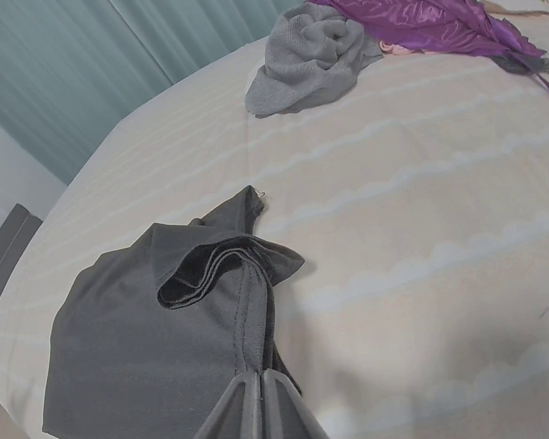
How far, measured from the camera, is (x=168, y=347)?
0.147 metres

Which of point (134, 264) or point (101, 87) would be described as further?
point (101, 87)

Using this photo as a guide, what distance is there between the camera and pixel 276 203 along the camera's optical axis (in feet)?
0.737

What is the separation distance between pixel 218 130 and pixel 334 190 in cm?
27.1

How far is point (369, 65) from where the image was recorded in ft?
1.147

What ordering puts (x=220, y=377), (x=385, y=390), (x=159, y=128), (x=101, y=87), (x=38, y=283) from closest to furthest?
(x=385, y=390), (x=220, y=377), (x=38, y=283), (x=159, y=128), (x=101, y=87)

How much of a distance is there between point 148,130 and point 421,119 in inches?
28.36

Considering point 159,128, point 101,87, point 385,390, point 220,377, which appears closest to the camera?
point 385,390

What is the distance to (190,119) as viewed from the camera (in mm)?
525

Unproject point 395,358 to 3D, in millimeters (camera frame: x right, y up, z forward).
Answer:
(67, -73, 111)

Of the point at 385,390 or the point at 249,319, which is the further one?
the point at 249,319

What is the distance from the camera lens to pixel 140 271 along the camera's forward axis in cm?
20.9

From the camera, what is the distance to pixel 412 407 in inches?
3.59

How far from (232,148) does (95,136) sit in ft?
6.467

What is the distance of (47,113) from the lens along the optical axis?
1.395m

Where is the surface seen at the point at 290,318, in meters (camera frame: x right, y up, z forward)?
(0.011, -0.064, 0.150)

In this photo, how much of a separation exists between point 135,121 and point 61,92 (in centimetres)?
115.5

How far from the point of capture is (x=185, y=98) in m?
0.730

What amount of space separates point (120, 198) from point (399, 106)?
1.541 ft

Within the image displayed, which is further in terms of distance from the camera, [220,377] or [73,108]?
[73,108]

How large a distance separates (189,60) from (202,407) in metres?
1.684

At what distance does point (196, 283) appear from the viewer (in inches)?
6.55

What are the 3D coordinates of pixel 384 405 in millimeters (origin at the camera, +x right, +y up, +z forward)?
(59, -93, 97)
